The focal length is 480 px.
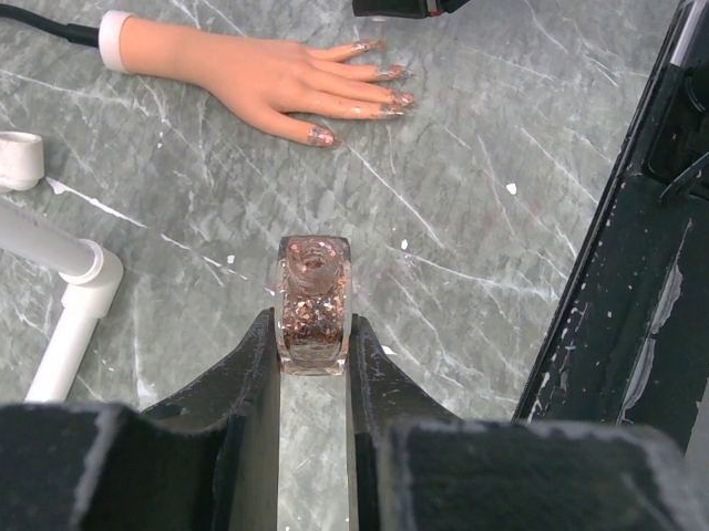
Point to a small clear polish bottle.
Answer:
(314, 300)

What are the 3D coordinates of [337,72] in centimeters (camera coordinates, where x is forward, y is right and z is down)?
(41.1, -1.5, -16.6)

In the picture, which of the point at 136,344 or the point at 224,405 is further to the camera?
the point at 136,344

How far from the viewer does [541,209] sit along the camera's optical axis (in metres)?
0.41

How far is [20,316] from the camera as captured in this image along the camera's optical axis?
37.1 centimetres

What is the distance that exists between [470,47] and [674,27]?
198 mm

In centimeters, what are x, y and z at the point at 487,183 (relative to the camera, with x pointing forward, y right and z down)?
(41.4, 11.4, -7.1)

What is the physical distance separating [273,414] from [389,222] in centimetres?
33.5

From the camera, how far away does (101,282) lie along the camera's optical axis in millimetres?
348

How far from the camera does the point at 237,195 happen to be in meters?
0.40

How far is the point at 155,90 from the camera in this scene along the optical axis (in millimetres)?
421

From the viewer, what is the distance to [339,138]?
41.8cm

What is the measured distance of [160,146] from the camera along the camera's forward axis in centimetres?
40.9

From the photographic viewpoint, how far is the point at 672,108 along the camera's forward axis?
0.42 metres

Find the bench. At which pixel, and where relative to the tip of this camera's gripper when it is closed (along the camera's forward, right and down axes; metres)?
[493,254], offset (0.251, 0.125, -0.027)

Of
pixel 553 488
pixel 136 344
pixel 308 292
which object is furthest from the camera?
pixel 136 344

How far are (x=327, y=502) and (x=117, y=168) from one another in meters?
0.43

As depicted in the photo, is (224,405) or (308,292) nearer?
(224,405)

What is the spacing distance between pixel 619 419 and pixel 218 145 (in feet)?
1.29
